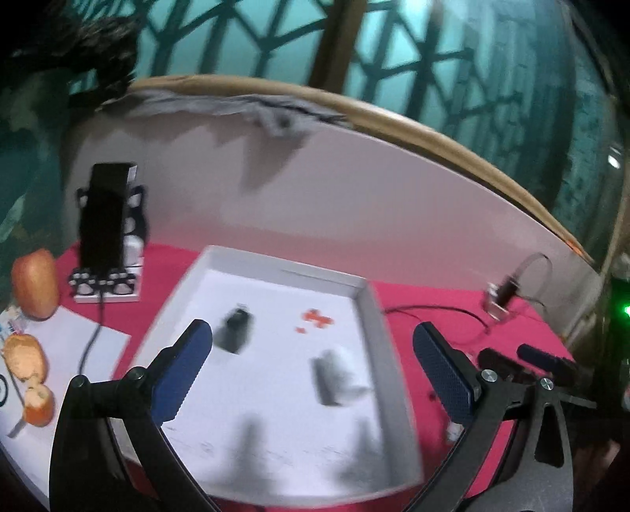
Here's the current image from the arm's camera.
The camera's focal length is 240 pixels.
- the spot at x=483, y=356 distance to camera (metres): 0.139
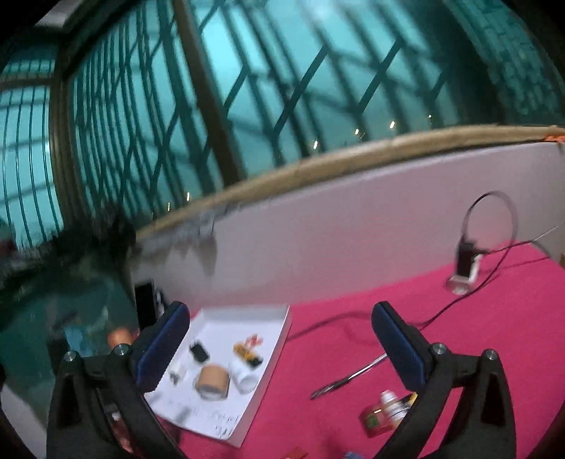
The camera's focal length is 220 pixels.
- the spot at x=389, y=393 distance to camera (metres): 0.203
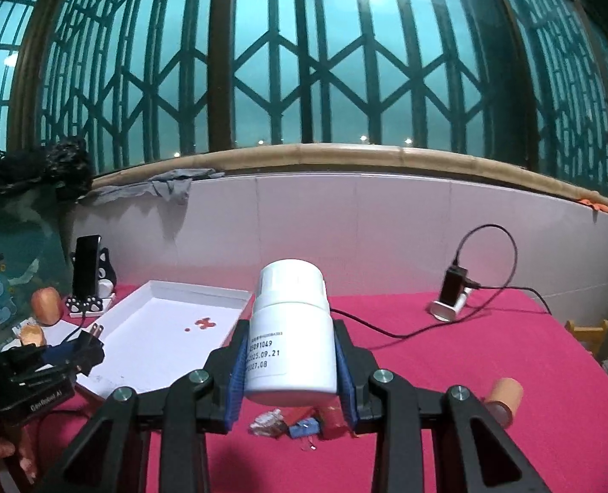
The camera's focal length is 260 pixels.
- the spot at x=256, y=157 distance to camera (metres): 0.498
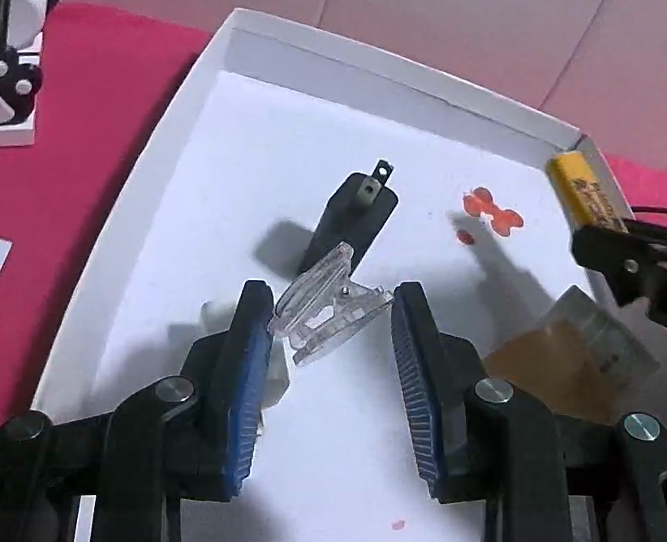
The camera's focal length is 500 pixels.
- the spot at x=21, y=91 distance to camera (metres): 0.173
